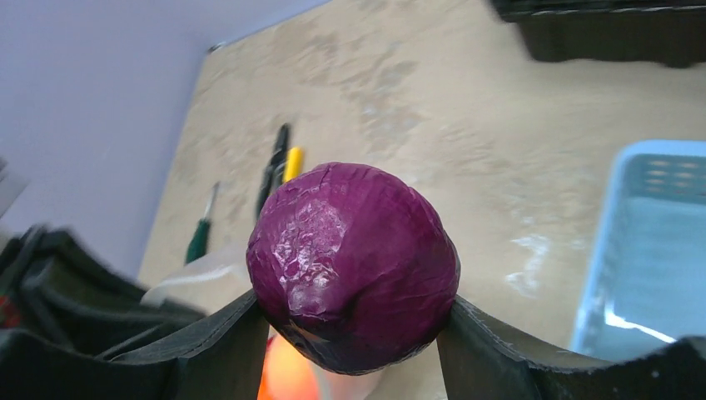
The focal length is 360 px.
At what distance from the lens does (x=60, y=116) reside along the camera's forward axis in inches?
26.33

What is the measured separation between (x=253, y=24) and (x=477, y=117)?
0.589m

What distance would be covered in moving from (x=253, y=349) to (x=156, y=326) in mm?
190

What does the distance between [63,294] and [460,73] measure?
43.3 centimetres

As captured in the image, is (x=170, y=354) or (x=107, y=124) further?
(x=107, y=124)

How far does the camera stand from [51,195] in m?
0.658

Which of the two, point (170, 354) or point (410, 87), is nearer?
point (170, 354)

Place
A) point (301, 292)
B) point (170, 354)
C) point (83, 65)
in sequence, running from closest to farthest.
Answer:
point (170, 354)
point (301, 292)
point (83, 65)

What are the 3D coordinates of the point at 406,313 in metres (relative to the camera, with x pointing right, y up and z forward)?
(0.013, -0.031, 0.101)

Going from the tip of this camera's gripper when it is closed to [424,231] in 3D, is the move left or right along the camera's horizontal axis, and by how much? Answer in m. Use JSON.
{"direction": "right", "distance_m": 0.021}

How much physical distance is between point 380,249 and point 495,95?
1.205 ft

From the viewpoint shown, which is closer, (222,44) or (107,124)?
(107,124)

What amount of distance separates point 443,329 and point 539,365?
0.063 metres

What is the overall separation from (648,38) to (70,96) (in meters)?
0.881

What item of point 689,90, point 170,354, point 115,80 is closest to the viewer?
point 170,354

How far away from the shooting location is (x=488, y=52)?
0.426m

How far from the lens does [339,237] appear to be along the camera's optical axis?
9.6 centimetres

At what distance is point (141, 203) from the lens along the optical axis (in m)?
0.785

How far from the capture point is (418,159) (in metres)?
0.440

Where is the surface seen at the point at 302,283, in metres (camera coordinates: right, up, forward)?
(-0.015, -0.020, 0.093)

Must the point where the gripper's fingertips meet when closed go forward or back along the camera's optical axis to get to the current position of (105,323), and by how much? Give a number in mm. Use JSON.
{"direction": "forward", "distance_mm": 85}

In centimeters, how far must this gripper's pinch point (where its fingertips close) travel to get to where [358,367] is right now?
4.2

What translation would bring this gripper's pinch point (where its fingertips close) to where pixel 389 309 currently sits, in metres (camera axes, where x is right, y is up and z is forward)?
(0.010, 0.007, -0.047)

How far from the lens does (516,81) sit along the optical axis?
395 millimetres

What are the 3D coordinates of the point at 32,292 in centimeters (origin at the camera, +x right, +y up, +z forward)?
(-18.2, -4.9, 19.8)

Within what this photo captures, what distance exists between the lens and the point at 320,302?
0.295ft

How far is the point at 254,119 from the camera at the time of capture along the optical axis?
2.207ft
